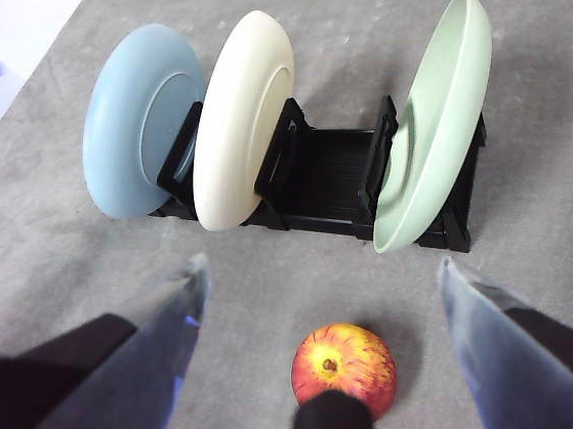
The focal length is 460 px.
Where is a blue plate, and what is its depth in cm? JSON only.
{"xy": [138, 133], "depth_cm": 41.6}
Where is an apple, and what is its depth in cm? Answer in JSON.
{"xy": [343, 366], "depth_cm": 31.6}
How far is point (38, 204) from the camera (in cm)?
65.5
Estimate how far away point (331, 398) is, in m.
0.125
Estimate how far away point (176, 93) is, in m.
0.461
